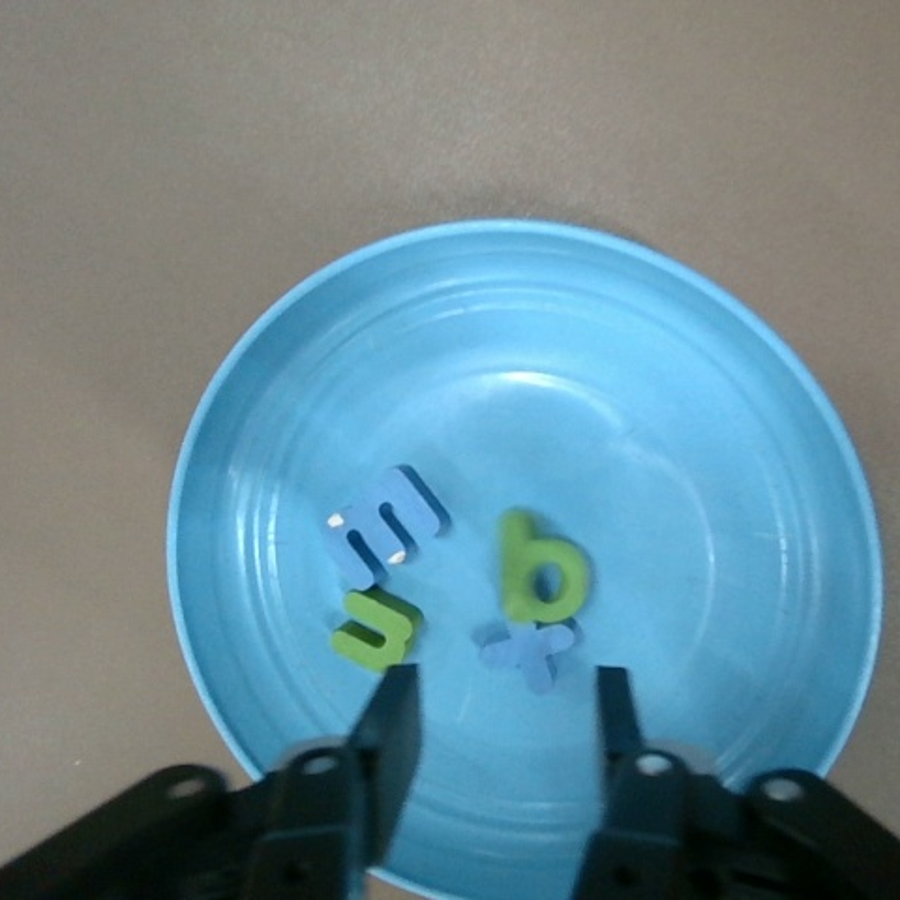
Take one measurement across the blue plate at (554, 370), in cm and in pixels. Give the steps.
Real size ~ 19.5 cm
Edges: (202, 697), (824, 398)
Size in the image = sqrt((824 - 202)**2 + (697 - 398)**2) = 690 px
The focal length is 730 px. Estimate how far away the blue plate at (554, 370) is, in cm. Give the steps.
Distance from the camera = focal length * real size / size in the image = 730 * 19.5 / 690 = 20.6 cm
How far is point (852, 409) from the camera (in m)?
0.20
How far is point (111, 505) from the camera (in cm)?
24.0
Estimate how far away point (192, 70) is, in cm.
21.2
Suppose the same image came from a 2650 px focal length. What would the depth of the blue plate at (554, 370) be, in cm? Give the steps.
Distance from the camera = focal length * real size / size in the image = 2650 * 19.5 / 690 = 74.9 cm
